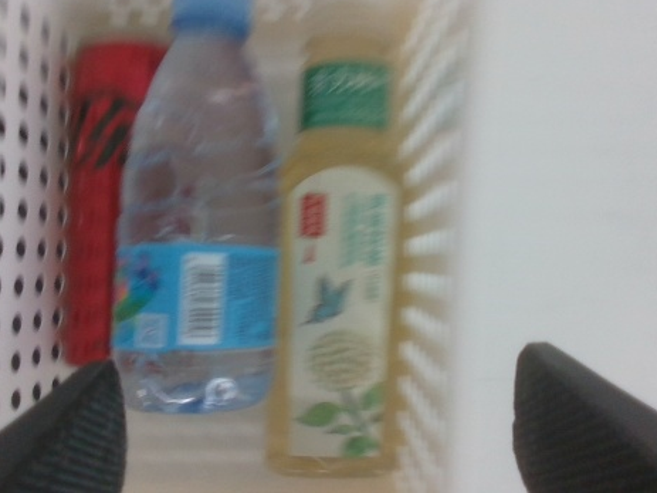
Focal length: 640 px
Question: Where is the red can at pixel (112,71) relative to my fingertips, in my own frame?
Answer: To get to the red can: 8.8 cm to the left, 3.3 cm up and 19.4 cm forward.

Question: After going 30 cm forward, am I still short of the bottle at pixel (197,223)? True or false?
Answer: false

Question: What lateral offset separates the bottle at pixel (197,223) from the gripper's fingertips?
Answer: Approximately 4.4 cm to the left.

